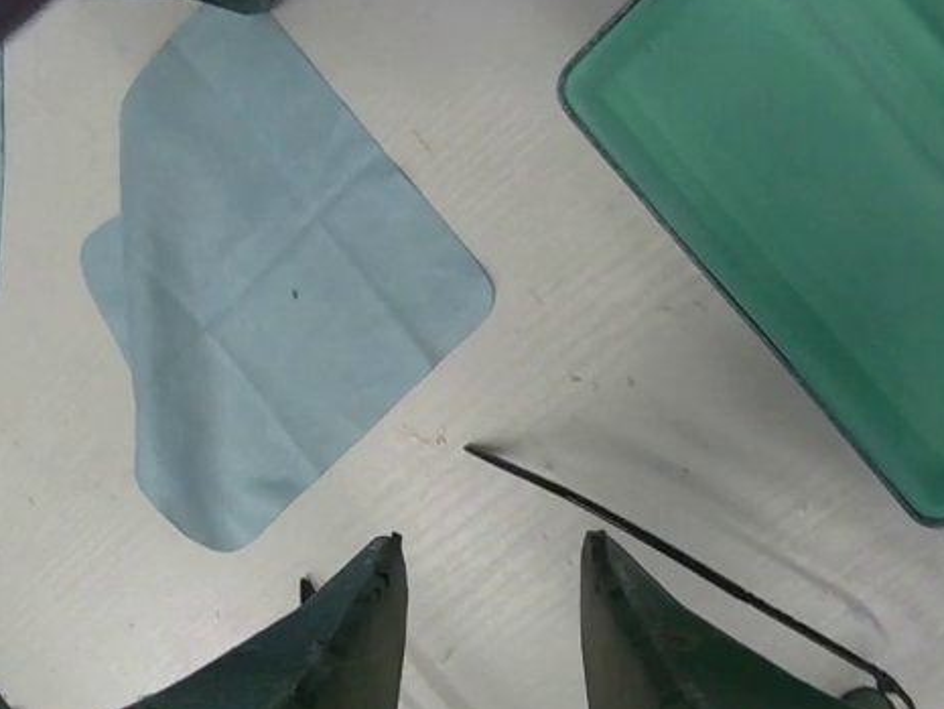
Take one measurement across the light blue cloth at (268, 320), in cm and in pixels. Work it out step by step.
True size ≈ 12.3 cm
Edges: (121, 164), (369, 427)
Apparent size = sqrt((369 - 121)^2 + (427 - 164)^2) = 361 px
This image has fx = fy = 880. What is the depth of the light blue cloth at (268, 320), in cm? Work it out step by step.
Depth = focal length * true size / apparent size = 880 * 12.3 / 361 = 30.0 cm
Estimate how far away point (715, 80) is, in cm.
24.1
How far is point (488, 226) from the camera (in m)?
0.266
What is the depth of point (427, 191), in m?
0.269
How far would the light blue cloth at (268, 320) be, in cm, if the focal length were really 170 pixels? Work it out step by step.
Depth = focal length * true size / apparent size = 170 * 12.3 / 361 = 5.8 cm
